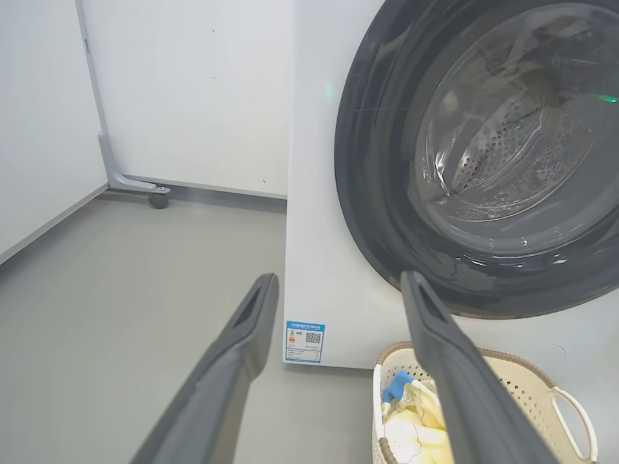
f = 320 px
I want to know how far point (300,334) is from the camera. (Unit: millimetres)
The depth is 525 millimetres.
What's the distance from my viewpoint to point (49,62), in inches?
Looks like 29.7 inches.
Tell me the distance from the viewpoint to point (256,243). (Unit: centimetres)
Roughly 92.5 centimetres.
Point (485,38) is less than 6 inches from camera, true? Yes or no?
No.
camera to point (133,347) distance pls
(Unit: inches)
The camera is 23.9 inches from point (133,347).
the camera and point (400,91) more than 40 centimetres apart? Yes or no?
No.
